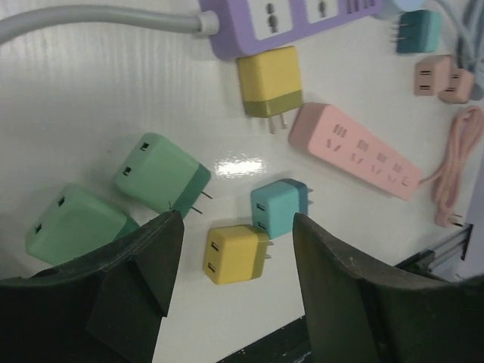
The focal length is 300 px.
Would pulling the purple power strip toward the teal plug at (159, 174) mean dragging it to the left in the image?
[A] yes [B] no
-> [A] yes
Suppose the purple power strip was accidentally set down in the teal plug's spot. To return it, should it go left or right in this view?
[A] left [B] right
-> [B] right
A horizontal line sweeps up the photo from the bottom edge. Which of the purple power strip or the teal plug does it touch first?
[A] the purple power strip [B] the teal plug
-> [B] the teal plug
